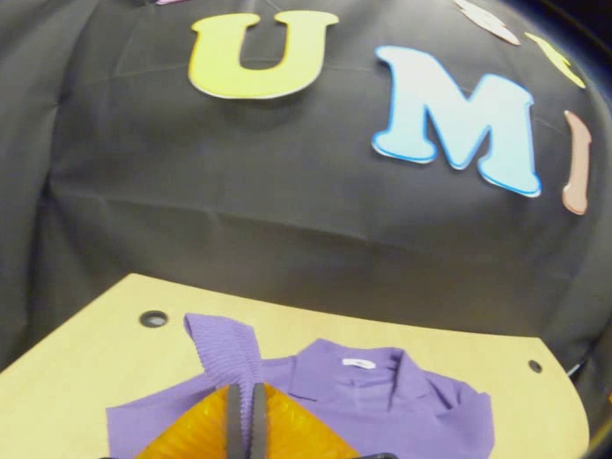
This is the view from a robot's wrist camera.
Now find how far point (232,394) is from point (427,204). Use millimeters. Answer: 544 millimeters
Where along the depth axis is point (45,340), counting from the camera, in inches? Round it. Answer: 11 inches
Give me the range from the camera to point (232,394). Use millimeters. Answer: 108 millimeters
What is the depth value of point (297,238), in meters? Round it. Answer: 0.59 meters
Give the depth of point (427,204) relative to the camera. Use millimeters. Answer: 546 millimeters
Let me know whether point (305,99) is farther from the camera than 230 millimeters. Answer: yep
